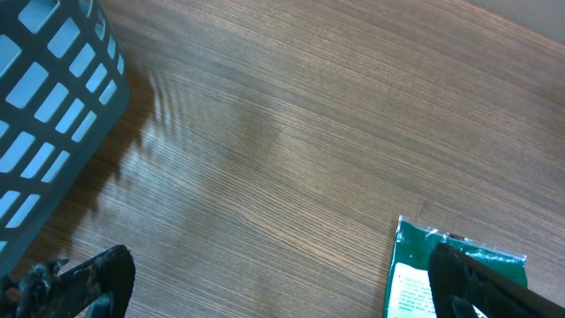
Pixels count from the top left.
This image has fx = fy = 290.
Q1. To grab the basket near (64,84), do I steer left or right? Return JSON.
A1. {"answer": "left"}

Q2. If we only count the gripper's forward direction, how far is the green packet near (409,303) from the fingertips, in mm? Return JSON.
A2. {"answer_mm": 103}

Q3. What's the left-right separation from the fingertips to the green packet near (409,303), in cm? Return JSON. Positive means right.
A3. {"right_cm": 11.4}

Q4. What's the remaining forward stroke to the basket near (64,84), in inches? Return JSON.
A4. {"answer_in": 4.6}

